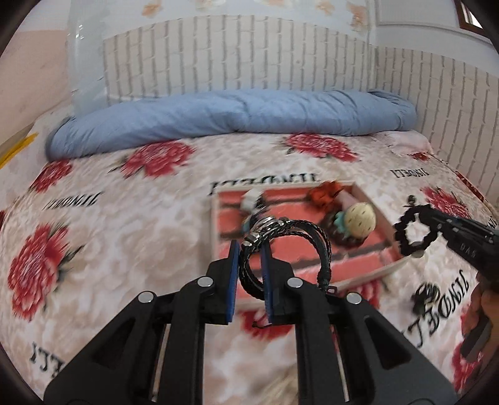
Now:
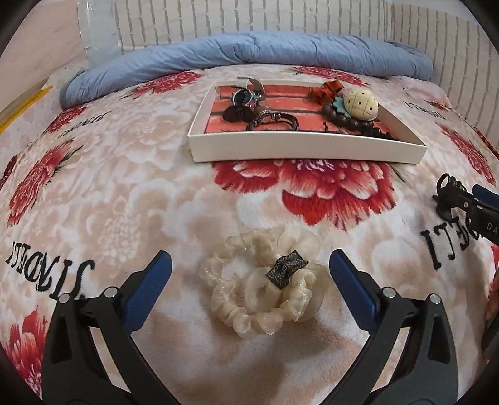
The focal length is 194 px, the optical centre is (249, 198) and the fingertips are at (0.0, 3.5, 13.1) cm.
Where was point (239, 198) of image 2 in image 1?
[265, 346]
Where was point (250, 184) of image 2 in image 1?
[271, 333]
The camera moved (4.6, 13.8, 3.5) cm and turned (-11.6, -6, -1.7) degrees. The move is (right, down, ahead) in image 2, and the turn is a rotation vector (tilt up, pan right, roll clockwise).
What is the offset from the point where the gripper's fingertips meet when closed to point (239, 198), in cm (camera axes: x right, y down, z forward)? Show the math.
In image 1: (265, 346)
Lens distortion: too large to triangulate
Depth by eye ≈ 17.6 cm
Right of the camera = (x - centre x) · depth / focal length = (239 - 249) · 17.6 / 194 = -0.9 cm
Down from the camera = (y - centre y) · depth / focal length = (198 - 198) · 17.6 / 194 = 0.0 cm
From the fingertips = (right, down, depth) - fingertips = (-0.9, 0.0, 17.6) - (0.0, 3.5, 13.1) = (-0.9, -3.5, 4.5) cm
If I closed now, would that point be between the fingertips? no
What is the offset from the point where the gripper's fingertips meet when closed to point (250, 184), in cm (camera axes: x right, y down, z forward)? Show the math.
In image 1: (271, 333)
Lens distortion: too large to triangulate
Depth by eye ≈ 18.7 cm
Right of the camera = (x - centre x) · depth / focal length = (250 - 249) · 18.7 / 194 = 0.1 cm
Down from the camera = (y - centre y) · depth / focal length = (184 - 198) · 18.7 / 194 = -1.3 cm
From the fingertips = (right, down, depth) - fingertips = (0.1, -1.3, 18.7) - (0.0, 3.5, 13.1) = (0.1, -4.8, 5.6) cm
If I closed now, would that point be between the fingertips? no
